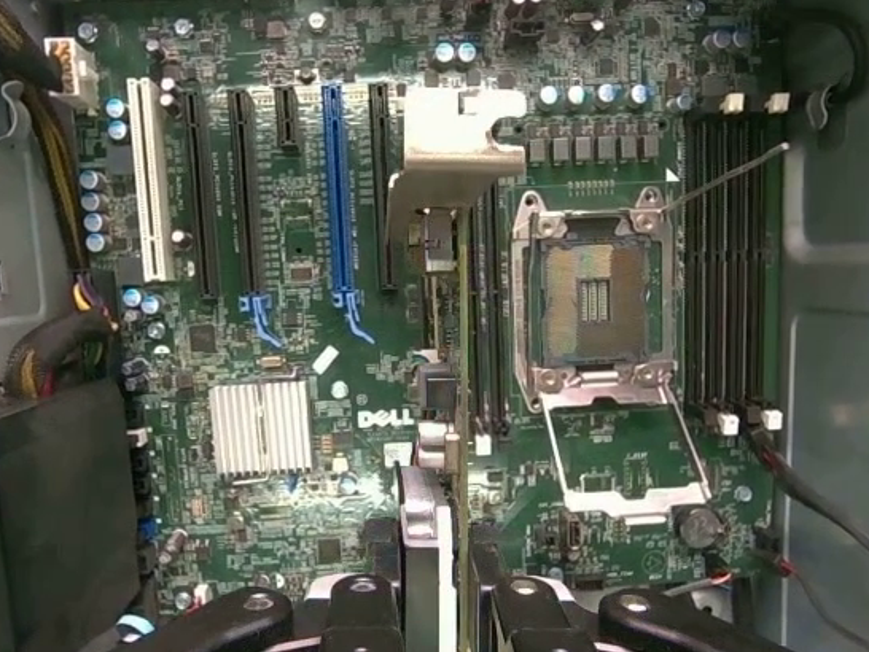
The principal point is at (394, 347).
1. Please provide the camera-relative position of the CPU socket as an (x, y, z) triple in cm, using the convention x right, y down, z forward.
(9.2, -3.7, 29.1)
